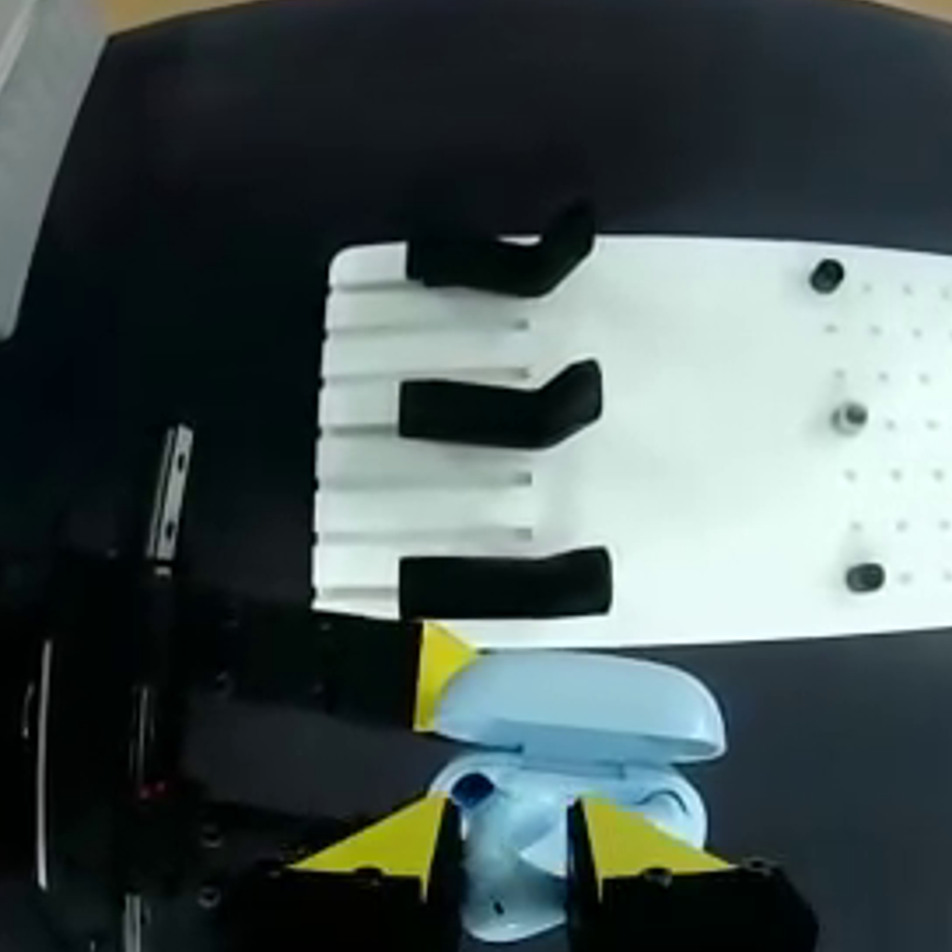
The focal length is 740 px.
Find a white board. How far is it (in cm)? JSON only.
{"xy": [722, 488], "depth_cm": 26.3}
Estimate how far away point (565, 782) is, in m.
0.11
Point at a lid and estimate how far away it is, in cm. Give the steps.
Location: (600, 708)
Opposite edges: (435, 707), (719, 707)
Span in pixels = 719 - 435 = 284 px
True span ≈ 4.6 cm
Depth = focal length · true span / span in pixels = 740 · 4.6 / 284 = 12.0 cm
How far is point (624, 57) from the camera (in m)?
0.30
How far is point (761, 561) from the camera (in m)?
0.26
